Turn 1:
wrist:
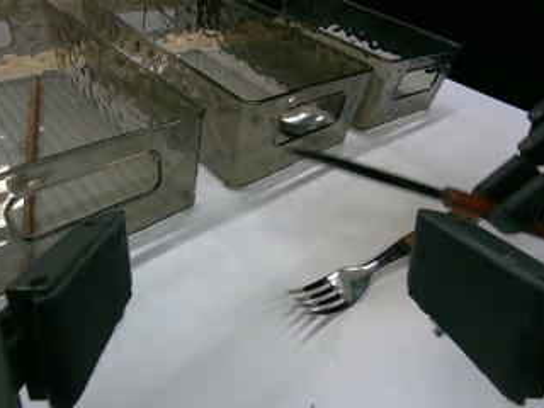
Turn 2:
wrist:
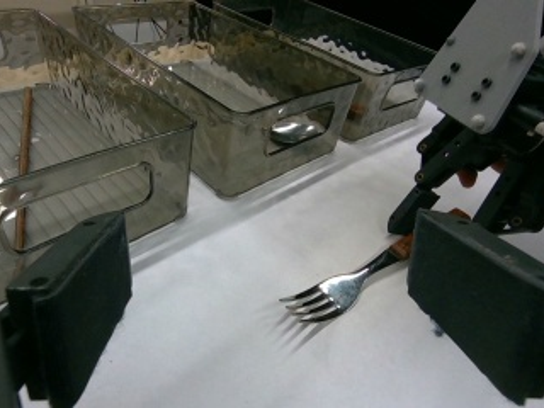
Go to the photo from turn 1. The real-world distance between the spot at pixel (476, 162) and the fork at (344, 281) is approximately 10 inches.
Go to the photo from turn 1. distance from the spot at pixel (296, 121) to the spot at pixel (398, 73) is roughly 4 inches
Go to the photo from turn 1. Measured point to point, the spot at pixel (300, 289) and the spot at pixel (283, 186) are 4 inches apart.
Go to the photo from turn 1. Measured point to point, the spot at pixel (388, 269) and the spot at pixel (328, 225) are 2 inches apart.
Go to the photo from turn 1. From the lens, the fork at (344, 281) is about 9 inches away.
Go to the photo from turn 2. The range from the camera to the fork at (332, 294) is 9 inches.
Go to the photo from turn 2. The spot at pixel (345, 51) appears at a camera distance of 21 inches.
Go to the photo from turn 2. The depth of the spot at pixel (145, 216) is 9 inches.
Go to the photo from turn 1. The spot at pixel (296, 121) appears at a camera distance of 15 inches.
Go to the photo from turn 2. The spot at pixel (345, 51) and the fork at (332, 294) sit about 16 inches from each other.
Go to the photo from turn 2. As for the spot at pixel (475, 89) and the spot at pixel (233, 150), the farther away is the spot at pixel (233, 150).
